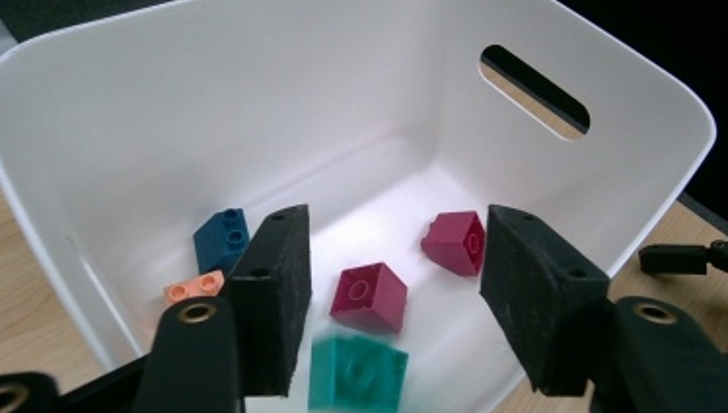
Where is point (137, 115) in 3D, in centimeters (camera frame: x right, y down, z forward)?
(-10.0, -4.0, 18.5)

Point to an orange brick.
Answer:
(195, 291)

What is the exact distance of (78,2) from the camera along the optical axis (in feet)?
4.580

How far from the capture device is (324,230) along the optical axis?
0.943 feet

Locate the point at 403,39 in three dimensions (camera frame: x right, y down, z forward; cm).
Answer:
(2.6, -10.9, 28.0)

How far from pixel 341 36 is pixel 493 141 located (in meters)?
0.127

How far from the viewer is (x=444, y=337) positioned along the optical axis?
25.9cm

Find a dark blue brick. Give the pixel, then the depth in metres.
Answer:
(220,238), 0.237 metres

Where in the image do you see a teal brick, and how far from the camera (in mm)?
(357, 373), 212 mm

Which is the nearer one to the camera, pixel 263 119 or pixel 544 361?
pixel 544 361

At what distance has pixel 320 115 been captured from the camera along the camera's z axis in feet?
0.920

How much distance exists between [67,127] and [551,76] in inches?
9.67

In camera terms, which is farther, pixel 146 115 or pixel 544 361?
pixel 146 115

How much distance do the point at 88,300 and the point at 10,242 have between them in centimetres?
21.7

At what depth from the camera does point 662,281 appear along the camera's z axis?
32.7cm

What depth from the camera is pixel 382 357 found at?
22.1cm

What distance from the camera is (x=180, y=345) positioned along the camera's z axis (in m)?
0.060

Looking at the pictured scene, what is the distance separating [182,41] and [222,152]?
7.3 centimetres

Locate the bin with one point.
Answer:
(236, 100)

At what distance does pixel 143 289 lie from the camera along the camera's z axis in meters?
0.236

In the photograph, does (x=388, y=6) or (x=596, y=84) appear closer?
(x=596, y=84)
